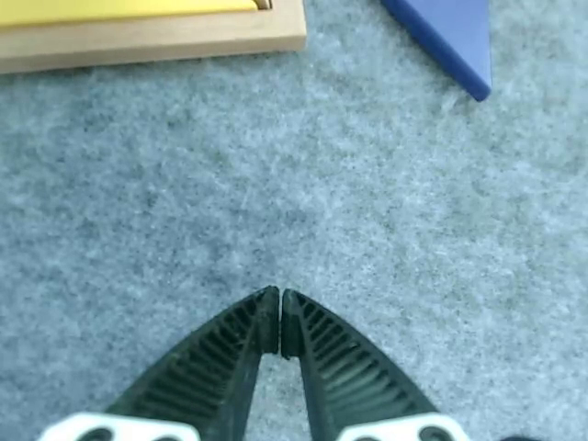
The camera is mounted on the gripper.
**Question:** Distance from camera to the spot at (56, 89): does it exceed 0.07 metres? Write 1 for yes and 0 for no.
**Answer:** 1

